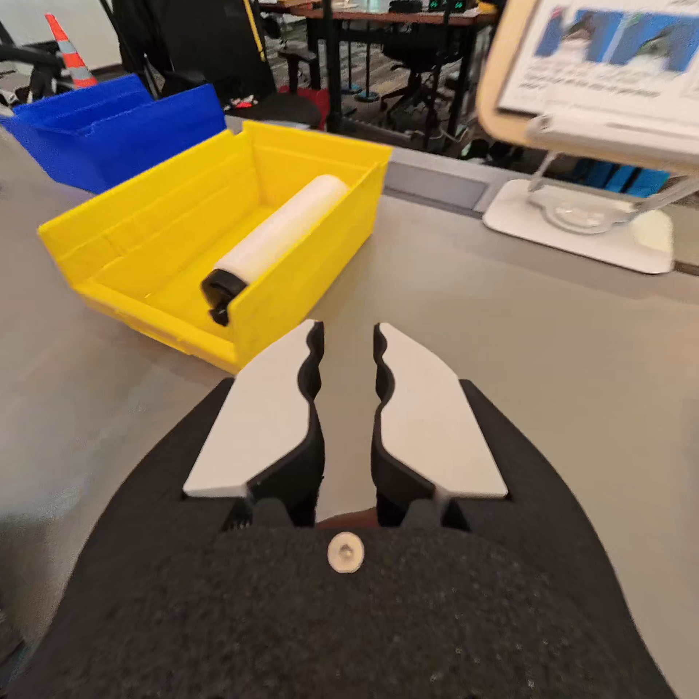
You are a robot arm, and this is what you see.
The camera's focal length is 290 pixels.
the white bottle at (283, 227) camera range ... 30.0 centimetres
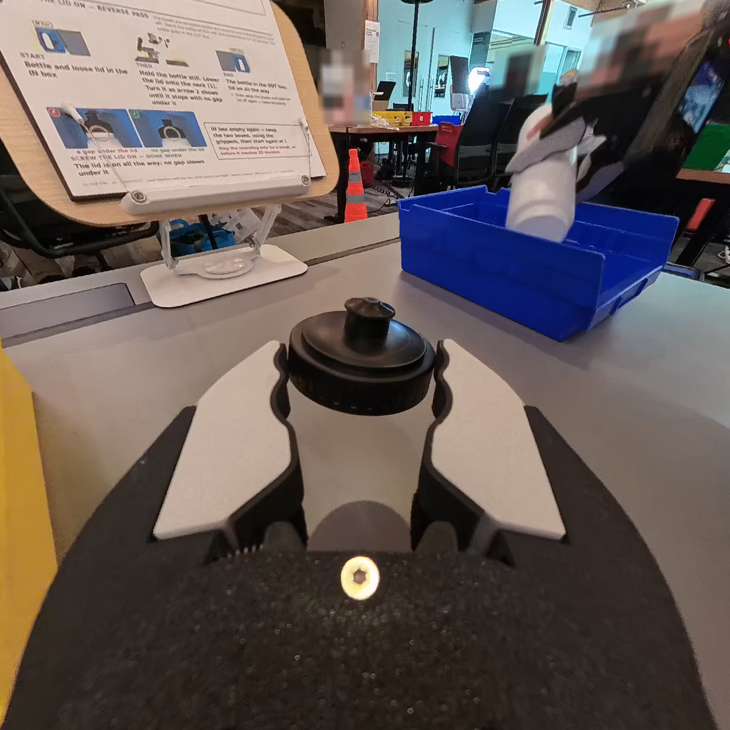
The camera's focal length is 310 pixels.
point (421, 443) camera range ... 23.7 centimetres
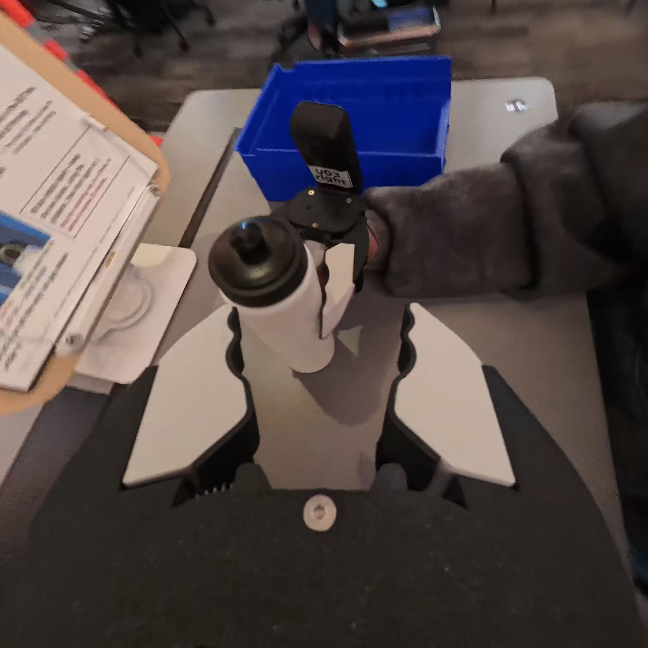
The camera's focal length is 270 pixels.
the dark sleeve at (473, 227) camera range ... 32.2 centimetres
